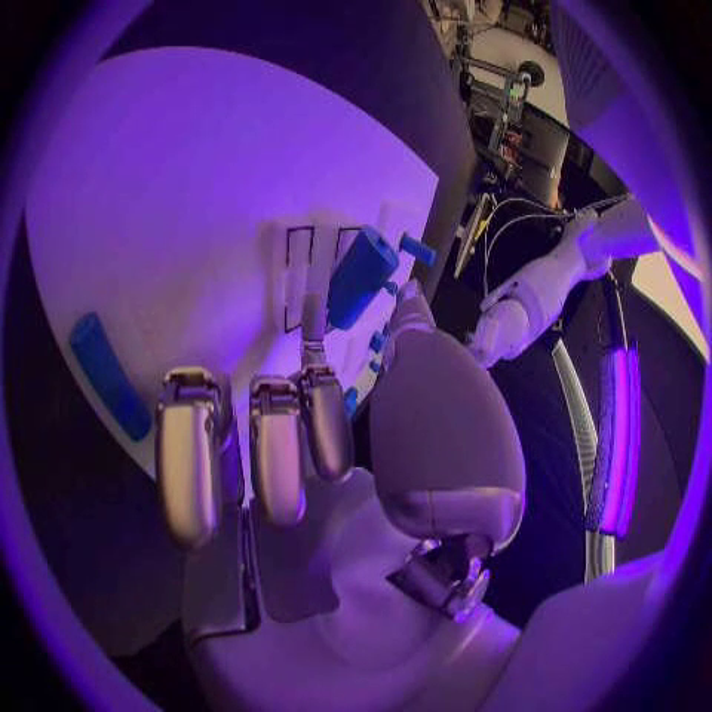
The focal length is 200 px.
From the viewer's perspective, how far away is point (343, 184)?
119 millimetres

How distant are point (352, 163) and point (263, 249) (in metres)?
0.079

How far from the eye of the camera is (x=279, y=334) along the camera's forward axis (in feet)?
0.452

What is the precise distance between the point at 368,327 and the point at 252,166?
21.0cm

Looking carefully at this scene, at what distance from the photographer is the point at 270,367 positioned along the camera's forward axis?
14.5 cm

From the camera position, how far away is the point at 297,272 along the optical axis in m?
0.113

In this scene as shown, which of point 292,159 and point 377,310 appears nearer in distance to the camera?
point 292,159

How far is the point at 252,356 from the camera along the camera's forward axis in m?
0.125

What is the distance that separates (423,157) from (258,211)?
21.2cm

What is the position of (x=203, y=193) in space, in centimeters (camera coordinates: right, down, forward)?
(-6.2, -5.4, 6.0)

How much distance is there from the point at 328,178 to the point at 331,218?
23mm

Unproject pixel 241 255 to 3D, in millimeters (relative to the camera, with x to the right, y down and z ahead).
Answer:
(-56, -40, 88)

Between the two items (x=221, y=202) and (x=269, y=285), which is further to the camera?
(x=269, y=285)

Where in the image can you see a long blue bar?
[107,376]

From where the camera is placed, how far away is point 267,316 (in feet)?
0.399

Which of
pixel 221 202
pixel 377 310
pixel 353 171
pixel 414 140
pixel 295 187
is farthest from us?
pixel 377 310

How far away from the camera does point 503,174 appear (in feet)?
1.267

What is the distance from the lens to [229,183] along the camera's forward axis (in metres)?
0.066
